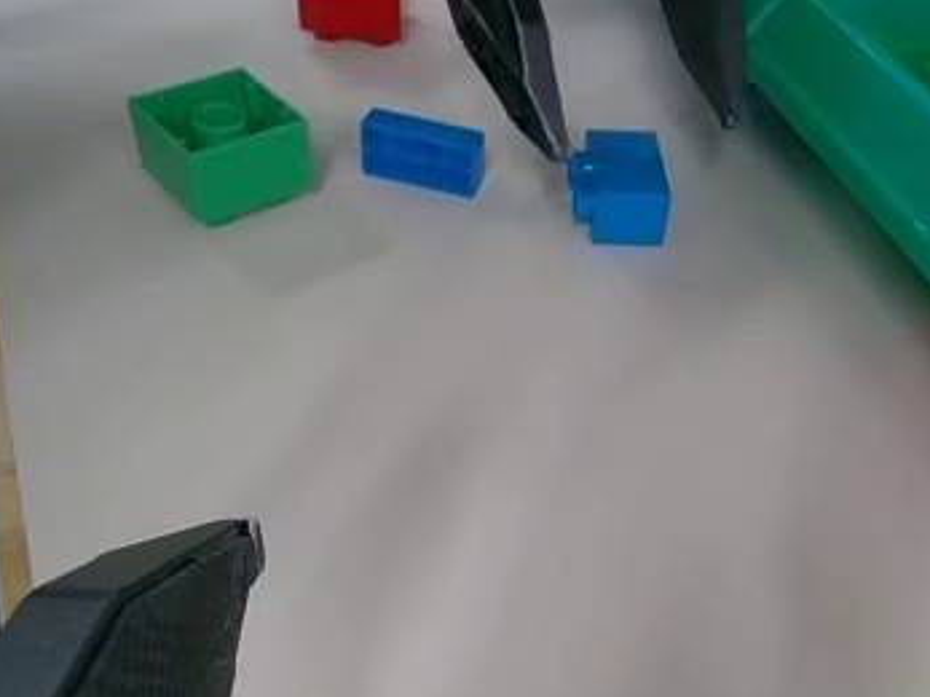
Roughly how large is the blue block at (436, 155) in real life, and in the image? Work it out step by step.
True size ≈ 3.3 cm
Endpoints: (361, 139), (484, 166)
Apparent size = √((484 - 361)² + (166 - 139)²) = 126 px
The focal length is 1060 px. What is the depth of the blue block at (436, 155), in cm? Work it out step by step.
Distance = focal length × true size / apparent size = 1060 × 3.3 / 126 = 27.8 cm
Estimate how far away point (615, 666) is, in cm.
18.7
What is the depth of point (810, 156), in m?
0.307
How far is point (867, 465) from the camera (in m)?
0.226
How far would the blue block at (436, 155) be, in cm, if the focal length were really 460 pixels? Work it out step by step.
Distance = focal length × true size / apparent size = 460 × 3.3 / 126 = 12.0 cm
